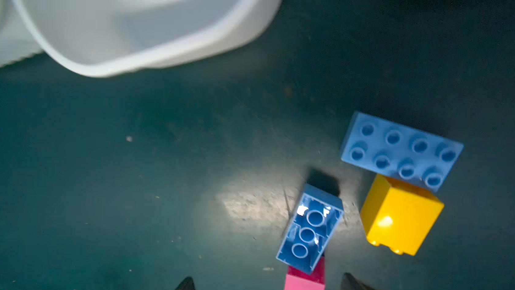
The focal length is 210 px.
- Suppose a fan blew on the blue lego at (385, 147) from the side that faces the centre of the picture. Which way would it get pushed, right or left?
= right
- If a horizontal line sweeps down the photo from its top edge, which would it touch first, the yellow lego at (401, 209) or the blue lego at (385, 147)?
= the blue lego
